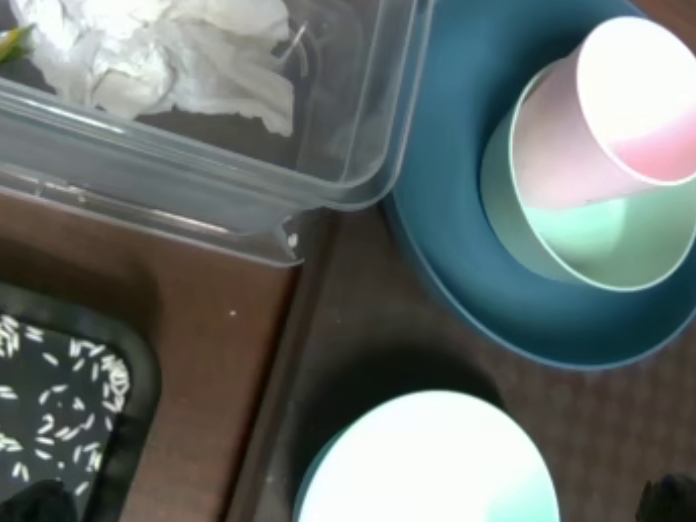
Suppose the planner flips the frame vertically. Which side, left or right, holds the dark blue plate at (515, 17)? right
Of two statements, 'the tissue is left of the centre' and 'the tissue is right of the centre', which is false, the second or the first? the second
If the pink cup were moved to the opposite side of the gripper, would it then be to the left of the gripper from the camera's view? yes
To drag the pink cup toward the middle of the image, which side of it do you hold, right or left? left
